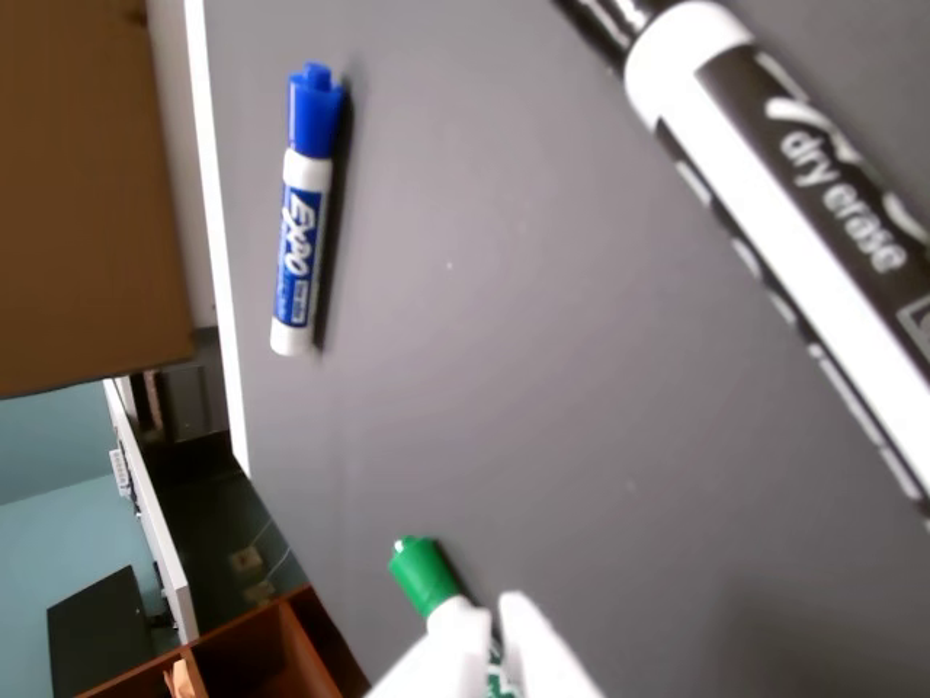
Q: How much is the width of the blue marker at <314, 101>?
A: Side to side, the width of the blue marker at <314, 101> is about 17 mm.
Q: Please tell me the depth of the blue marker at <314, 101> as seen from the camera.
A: The blue marker at <314, 101> sits 160 mm from the camera.
